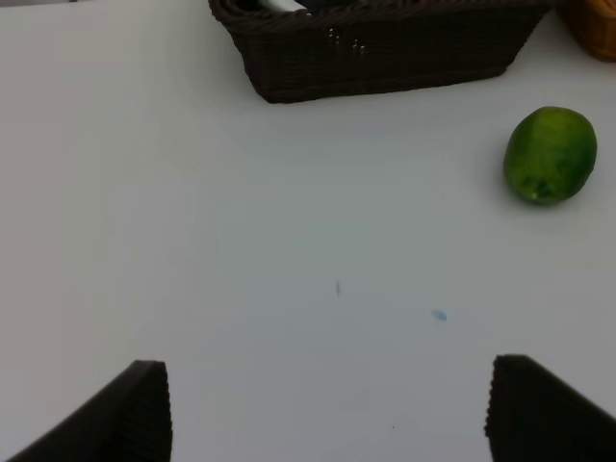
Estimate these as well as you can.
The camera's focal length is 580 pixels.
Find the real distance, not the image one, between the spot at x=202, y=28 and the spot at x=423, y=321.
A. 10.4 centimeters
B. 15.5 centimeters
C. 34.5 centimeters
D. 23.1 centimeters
C. 34.5 centimeters
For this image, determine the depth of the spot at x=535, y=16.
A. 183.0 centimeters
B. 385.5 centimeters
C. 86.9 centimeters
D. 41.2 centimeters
D. 41.2 centimeters
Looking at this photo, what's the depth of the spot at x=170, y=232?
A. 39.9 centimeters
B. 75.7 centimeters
A. 39.9 centimeters
